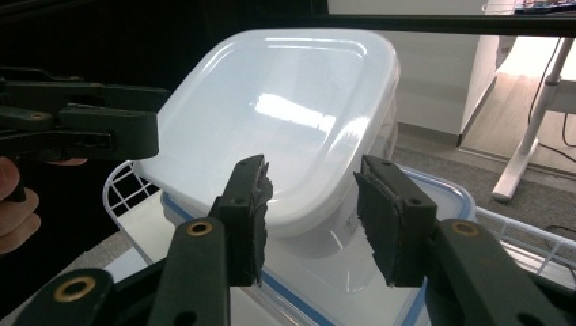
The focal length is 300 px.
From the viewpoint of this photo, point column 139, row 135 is 12.6 centimetres away.
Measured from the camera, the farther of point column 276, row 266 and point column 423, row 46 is point column 423, row 46.
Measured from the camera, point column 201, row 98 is 23.2 centimetres away.
